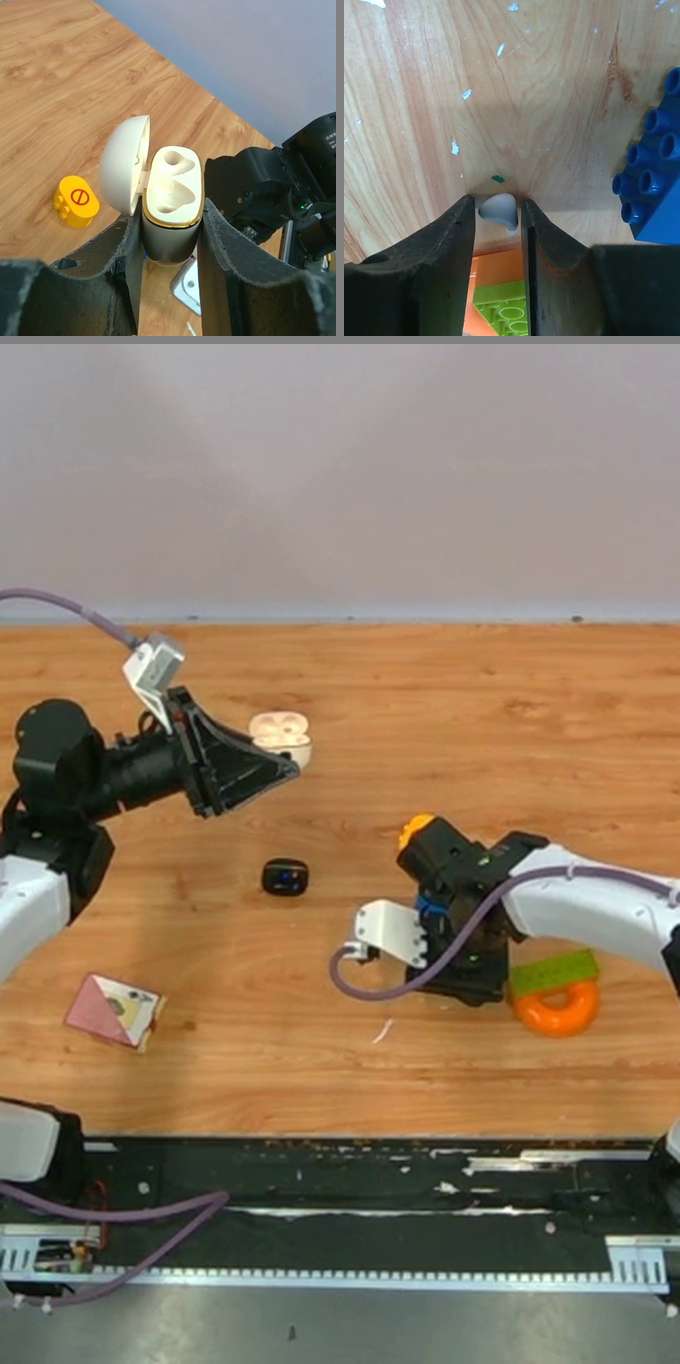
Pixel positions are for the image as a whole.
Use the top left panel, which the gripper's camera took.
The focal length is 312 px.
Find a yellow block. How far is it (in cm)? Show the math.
Position in the image: (76, 201)
Edge pixels: (60, 180), (89, 224)
Apparent size = √((89 - 60)² + (224 - 180)²) = 53 px
True size ≈ 6.7 cm
Depth = focal length × true size / apparent size = 312 × 6.7 / 53 = 39.4 cm
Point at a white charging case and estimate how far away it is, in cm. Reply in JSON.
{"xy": [172, 199], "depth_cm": 11.5}
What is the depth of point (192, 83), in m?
0.783
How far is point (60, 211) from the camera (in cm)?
40.0
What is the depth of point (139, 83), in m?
0.665
